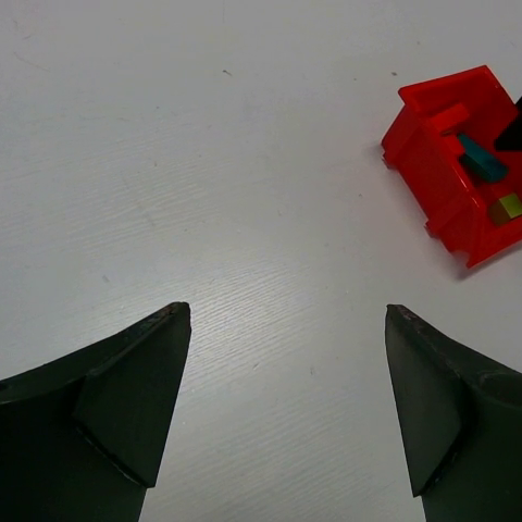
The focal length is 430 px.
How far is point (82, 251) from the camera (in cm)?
36.0
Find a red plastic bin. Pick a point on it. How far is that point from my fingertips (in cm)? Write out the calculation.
Where the fingertips would meet: pixel (285, 313), depth ≈ 14.9 cm
Red plastic bin: pixel (455, 200), depth ≈ 40.0 cm
Ahead = object depth - fingertip depth = 40.0 - 14.9 = 25.1 cm
Right of the fingertips ≈ 15.0 cm
Down from the fingertips ≈ -7.7 cm
Straight-line distance = √(ahead² + right² + down²) = √(25.1² + 15.0² + (-7.7)²) = 30.2 cm
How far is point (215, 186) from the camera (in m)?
0.411
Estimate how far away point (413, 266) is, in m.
0.430
